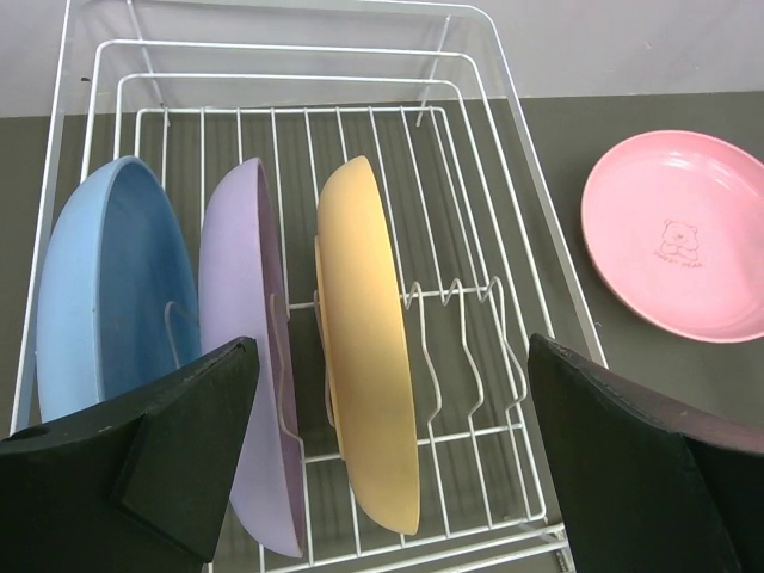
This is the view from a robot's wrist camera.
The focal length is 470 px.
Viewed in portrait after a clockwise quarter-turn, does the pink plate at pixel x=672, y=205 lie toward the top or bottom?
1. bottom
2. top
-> 1
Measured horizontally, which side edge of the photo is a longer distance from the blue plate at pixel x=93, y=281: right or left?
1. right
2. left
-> 1
